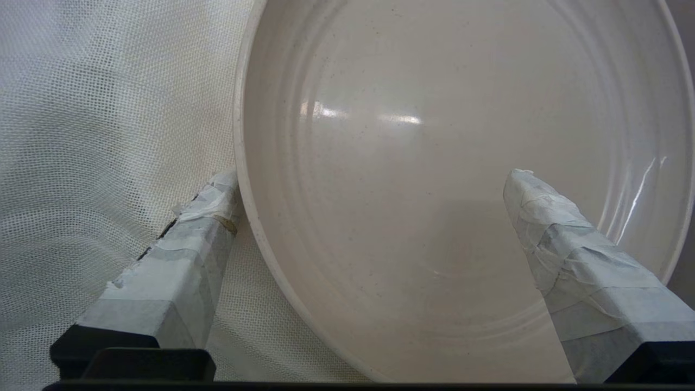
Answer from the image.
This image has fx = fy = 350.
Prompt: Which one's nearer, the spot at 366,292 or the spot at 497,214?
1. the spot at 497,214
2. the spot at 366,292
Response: 2

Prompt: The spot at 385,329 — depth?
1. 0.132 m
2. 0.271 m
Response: 1

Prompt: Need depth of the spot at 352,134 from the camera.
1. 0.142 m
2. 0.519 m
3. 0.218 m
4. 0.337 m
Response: 1

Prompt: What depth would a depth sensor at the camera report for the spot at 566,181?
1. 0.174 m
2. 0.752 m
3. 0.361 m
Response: 1

